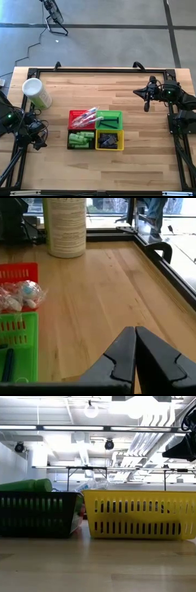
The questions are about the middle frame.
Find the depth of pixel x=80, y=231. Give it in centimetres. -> 57.6 centimetres
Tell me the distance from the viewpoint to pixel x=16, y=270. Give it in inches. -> 17.4 inches
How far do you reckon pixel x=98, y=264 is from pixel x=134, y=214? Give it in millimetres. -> 2411 millimetres
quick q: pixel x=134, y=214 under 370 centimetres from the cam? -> yes
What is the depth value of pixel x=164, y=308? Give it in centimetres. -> 43.8 centimetres
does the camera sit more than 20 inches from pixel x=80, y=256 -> yes
